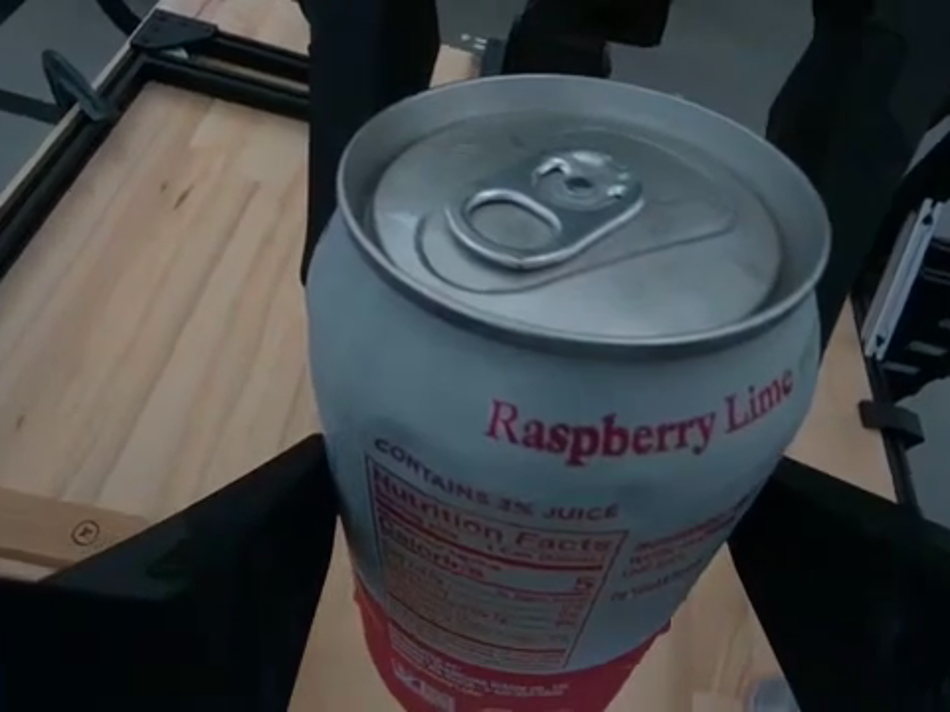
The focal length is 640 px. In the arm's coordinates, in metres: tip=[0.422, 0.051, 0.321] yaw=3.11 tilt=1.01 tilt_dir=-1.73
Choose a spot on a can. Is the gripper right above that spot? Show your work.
Can: pixel (570, 256)
Where the gripper would land: (544, 473)
Error right in the image: about -0.012 m, ignoring height (the point only appears right of the landing spot because of the viewpoint)
Error up in the image: about -0.003 m
Image right, in the arm's axes = (cos(yaw), sin(yaw)) = (cos(3.11), sin(3.11)) = (-1.000, 0.032)
Image up, in the arm's axes = (-sin(yaw), cos(yaw)) = (-0.032, -1.000)
Move = error right * image right + error up * image up = -0.012 * (-1.000, 0.032) + (-0.003) * (-0.032, -1.000) = (0.012, 0.003) m
New position = tip + move = (0.422, 0.051) + (0.012, 0.003) = (0.434, 0.054) m
Distance to move = sqrt(0.012^2 + 0.003^2) = 0.012 m
Lined up (within 0.02 m)? 0.012 < 0.02, so yes
